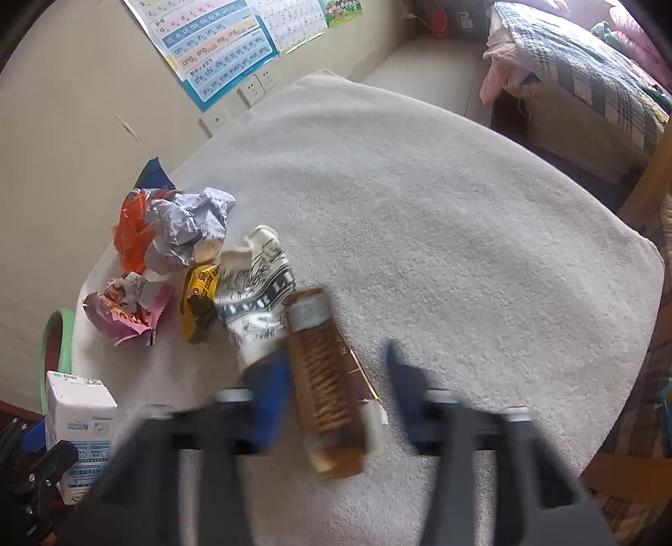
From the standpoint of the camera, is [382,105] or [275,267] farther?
[382,105]

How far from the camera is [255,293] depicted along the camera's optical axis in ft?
0.48

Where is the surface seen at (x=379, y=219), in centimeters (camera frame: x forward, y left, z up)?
(18.1, -3.0, 3.8)

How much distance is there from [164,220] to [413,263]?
0.591ft

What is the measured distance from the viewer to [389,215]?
0.18 m

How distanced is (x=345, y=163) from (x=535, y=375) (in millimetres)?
214

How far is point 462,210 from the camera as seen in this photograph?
16.5cm

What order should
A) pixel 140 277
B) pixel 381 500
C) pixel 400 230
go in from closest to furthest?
1. pixel 381 500
2. pixel 400 230
3. pixel 140 277

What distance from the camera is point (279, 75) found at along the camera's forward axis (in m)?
0.76

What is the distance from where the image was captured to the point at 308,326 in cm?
10.5

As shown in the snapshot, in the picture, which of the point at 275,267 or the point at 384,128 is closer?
the point at 275,267

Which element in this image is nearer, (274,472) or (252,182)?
(274,472)

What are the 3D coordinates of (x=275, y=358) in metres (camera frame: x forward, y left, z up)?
(0.095, 0.023, -0.032)

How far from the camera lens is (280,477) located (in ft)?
0.40

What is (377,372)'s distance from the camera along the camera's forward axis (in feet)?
0.45

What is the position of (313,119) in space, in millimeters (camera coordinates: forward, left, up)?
(269, 26, 178)

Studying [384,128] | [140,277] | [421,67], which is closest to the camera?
[140,277]

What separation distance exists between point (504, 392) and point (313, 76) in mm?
465

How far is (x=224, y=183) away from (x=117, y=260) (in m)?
0.20

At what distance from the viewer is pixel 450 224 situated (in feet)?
0.54

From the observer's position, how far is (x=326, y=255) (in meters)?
0.18

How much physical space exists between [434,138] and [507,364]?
0.19 metres

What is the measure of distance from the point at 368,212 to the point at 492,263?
0.303ft
